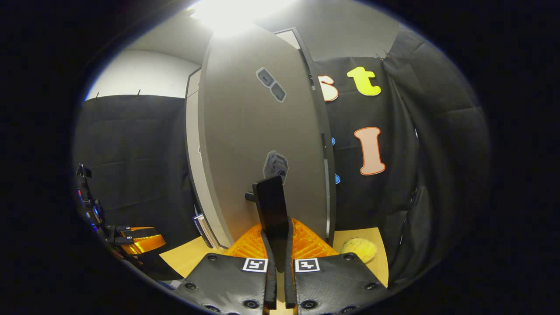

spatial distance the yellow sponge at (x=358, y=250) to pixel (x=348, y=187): 43.0 cm
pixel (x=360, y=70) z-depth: 63.6 cm
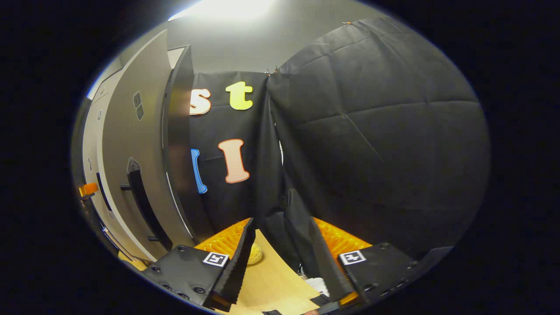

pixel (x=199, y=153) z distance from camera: 73.8 cm
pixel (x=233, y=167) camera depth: 85.6 cm
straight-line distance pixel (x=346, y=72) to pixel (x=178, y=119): 63.9 cm
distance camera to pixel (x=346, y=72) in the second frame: 39.5 cm
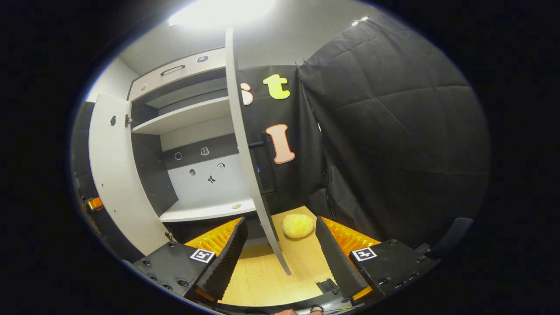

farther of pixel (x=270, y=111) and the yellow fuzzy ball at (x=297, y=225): pixel (x=270, y=111)
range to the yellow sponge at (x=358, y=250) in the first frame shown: 43.0 cm
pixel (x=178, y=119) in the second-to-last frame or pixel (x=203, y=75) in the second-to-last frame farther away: pixel (x=203, y=75) in the second-to-last frame
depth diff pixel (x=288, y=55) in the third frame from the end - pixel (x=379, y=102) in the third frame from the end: -41.6 cm
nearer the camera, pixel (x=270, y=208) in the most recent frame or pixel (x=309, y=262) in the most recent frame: pixel (x=309, y=262) in the most recent frame
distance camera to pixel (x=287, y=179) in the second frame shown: 95.2 cm
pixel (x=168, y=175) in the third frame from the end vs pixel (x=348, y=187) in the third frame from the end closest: pixel (x=348, y=187) in the third frame from the end
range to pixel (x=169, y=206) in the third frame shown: 48.4 cm
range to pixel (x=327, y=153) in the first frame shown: 27.8 cm
